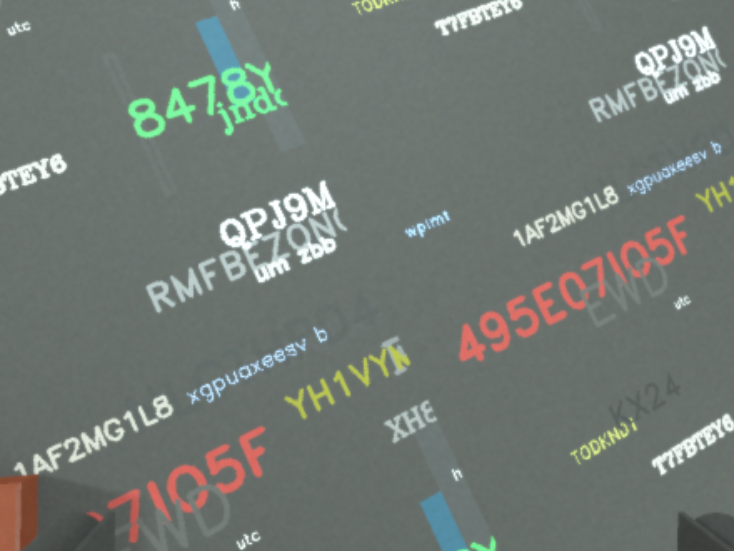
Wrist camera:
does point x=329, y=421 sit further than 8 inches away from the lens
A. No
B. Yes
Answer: B
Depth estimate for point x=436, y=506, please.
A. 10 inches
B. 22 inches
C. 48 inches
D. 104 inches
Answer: A
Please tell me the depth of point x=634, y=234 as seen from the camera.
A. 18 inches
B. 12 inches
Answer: B
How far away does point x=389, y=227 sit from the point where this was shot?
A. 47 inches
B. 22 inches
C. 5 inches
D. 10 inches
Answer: D
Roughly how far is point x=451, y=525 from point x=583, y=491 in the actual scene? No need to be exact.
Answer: 2 inches
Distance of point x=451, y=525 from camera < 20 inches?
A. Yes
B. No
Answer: A
